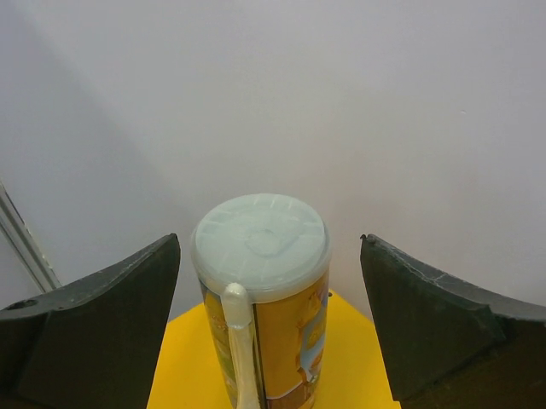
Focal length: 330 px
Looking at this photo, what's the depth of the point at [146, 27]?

Around 0.321 metres.

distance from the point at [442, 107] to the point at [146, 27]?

Around 0.281 metres.

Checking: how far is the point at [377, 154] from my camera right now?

Around 0.300 metres.

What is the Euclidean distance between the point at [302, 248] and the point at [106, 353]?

Around 0.087 metres.

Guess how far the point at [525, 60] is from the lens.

Around 0.223 metres.

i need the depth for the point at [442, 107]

Around 0.259 metres.

